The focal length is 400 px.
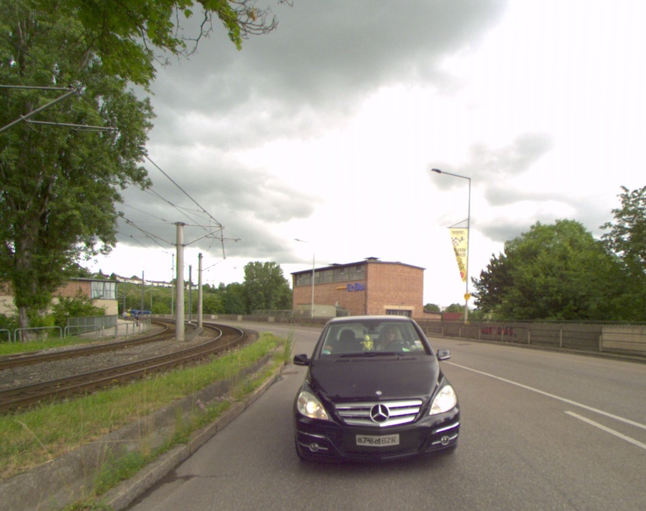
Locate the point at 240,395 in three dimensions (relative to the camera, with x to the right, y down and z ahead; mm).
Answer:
(-1463, 2592, 7387)

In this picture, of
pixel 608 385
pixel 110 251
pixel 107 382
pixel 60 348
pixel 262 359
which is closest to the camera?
pixel 608 385

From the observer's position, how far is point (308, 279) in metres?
70.8

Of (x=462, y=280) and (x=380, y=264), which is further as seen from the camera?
(x=380, y=264)

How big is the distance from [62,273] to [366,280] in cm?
3660

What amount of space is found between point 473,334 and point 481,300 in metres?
13.8

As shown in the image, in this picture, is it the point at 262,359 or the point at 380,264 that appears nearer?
the point at 262,359

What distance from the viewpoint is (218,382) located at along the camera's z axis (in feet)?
27.4

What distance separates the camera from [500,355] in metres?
14.1

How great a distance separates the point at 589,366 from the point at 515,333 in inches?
271

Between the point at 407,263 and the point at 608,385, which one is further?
the point at 407,263

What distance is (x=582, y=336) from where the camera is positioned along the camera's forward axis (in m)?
12.7

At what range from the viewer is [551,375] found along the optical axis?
932 cm

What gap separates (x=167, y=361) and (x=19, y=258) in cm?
1333

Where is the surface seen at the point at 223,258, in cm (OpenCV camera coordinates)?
(-882, 59, 4001)

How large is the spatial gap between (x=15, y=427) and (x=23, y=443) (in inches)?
71.3

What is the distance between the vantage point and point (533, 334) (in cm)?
1574

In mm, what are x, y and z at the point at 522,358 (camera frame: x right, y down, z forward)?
(7209, 3617, 12990)

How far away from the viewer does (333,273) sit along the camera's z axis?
208 ft

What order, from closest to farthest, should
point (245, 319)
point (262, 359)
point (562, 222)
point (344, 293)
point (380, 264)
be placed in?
point (262, 359) → point (562, 222) → point (380, 264) → point (344, 293) → point (245, 319)

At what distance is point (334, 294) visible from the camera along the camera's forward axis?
6221 cm

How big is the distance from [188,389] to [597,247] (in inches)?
800

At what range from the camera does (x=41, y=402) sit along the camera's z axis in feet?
29.6
